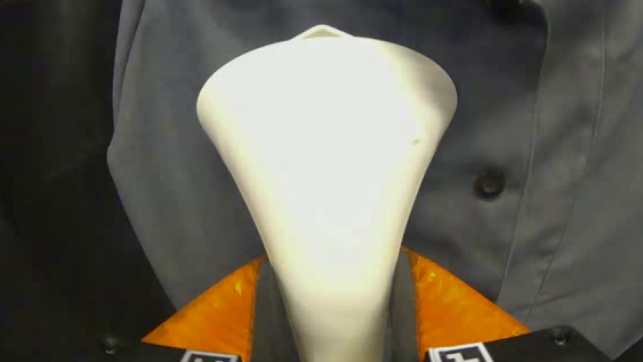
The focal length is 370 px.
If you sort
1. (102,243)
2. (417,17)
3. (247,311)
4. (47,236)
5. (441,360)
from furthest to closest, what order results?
(102,243) > (47,236) > (417,17) > (247,311) > (441,360)

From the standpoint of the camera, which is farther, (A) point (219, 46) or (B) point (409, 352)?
(A) point (219, 46)

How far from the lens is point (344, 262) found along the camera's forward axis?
124 millimetres

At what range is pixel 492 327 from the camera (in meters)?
0.088

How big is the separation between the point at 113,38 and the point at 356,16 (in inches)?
30.43

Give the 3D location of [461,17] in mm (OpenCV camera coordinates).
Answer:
(63, -81, 143)

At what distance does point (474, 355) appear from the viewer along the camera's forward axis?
72 mm

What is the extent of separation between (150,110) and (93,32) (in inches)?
26.41

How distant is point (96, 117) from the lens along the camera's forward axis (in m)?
0.691

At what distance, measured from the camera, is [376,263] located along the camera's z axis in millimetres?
125

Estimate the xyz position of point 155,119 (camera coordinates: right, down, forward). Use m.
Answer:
(-0.091, -0.035, 0.189)

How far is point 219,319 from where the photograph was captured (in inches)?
3.95

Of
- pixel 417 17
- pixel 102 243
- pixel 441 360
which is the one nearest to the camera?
pixel 441 360

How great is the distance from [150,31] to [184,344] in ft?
0.567

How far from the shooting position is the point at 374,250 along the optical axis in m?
0.126

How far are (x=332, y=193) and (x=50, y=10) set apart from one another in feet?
2.467

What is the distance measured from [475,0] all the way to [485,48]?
2.6cm

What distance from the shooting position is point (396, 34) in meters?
0.154

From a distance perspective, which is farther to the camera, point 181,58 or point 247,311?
point 181,58

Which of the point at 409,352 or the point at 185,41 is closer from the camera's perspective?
the point at 409,352

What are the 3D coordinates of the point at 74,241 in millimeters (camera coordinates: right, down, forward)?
(-512, 177, 659)

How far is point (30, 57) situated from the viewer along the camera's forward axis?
50.2 cm

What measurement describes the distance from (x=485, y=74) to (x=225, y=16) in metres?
0.128
